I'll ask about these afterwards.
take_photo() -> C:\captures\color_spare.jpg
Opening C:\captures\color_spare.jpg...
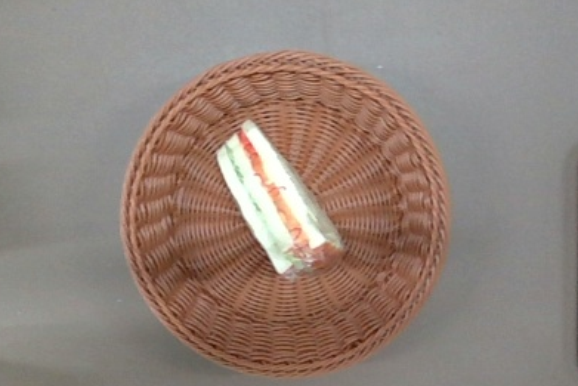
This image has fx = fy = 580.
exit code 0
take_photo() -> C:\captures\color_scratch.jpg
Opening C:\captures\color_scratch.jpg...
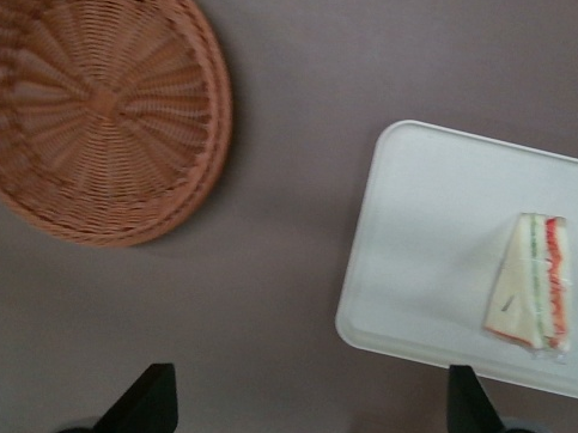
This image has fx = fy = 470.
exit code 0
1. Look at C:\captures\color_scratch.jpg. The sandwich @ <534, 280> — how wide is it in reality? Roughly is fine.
About 76 millimetres
